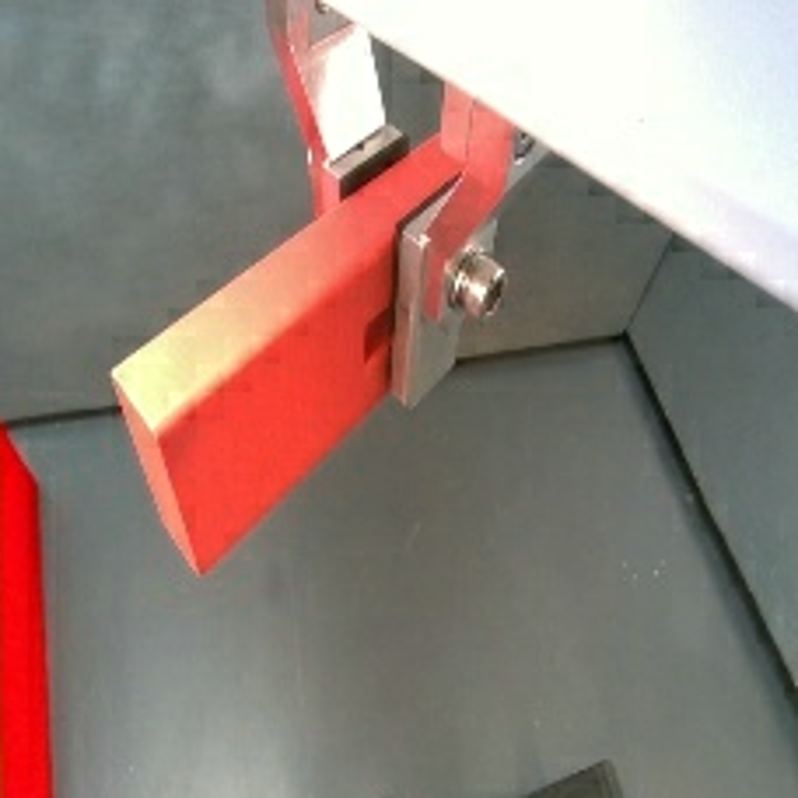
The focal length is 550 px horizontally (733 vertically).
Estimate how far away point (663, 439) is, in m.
0.355
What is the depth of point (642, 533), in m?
0.325
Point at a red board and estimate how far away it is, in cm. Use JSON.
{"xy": [239, 400], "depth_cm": 10.9}
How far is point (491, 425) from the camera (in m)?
0.358
